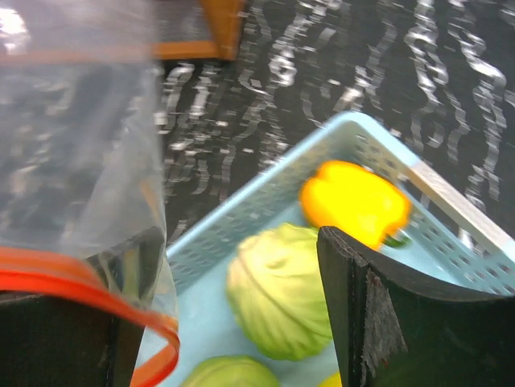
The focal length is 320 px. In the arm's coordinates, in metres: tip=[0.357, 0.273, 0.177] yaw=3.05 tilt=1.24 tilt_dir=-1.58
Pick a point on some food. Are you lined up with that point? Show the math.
Food: pixel (274, 289)
Spot straight below the gripper: (266, 258)
Offset right in the picture ~ 0.006 m
Offset up in the picture ~ -0.022 m
Picture right, in the arm's axes = (cos(yaw), sin(yaw)) = (cos(3.05), sin(3.05)) = (-0.996, 0.091)
Picture up, in the arm's axes = (-sin(yaw), cos(yaw)) = (-0.091, -0.996)
Move = offset right * picture right + offset up * picture up = 0.006 * (-0.996, 0.091) + (-0.022) * (-0.091, -0.996) = (-0.004, 0.022) m
Target = tip + move = (0.357, 0.273) + (-0.004, 0.022) = (0.353, 0.295) m
Distance to move = sqrt((-0.004)**2 + 0.022**2) = 0.022 m
Lined up (within 0.02 m)? 0.022 >= 0.02, so no
